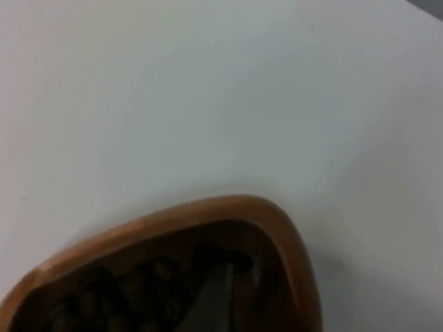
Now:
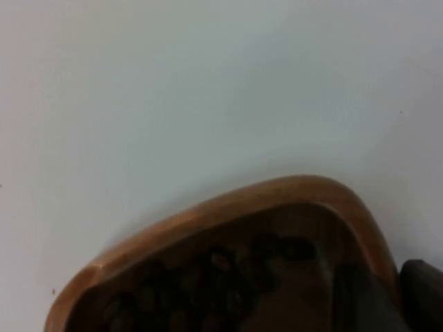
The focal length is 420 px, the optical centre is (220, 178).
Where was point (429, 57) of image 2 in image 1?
[428, 84]
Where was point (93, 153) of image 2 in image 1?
[114, 168]
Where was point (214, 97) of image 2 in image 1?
[227, 117]
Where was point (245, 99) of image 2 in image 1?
[256, 120]
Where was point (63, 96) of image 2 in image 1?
[86, 114]
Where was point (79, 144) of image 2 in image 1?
[101, 159]
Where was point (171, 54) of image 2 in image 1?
[188, 77]
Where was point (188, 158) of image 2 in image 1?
[203, 175]
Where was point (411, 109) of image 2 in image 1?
[411, 133]
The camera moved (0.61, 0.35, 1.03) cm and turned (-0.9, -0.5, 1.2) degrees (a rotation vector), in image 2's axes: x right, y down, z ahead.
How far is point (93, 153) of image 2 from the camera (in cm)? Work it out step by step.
Same point in image 1: (114, 168)
Lens distortion: small
Corrected for the turn = (114, 168) rotated by (0.9, 0.5, -1.2) degrees = (118, 164)
Shift in x = 118 − 93 = 25 px
Pixels from centre = 118 − 220 = -102 px
Depth = (focal length × move right − pixels from centre × move ahead) / shift = (420 × 0.61 − (-102) × 1.03) / 25 = (256.2 − (-105.06)) / 25 = 361.26 / 25 = 14.5 cm
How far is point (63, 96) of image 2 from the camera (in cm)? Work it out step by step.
Same point in image 1: (86, 114)
Lens distortion: small
Corrected for the turn = (86, 114) rotated by (0.9, 0.5, -1.2) degrees = (88, 110)
Shift in x = 88 − 63 = 25 px
Pixels from centre = 88 − 220 = -132 px
Depth = (focal length × move right − pixels from centre × move ahead) / shift = (420 × 0.61 − (-132) × 1.03) / 25 = (256.2 − (-135.96)) / 25 = 392.16 / 25 = 15.7 cm
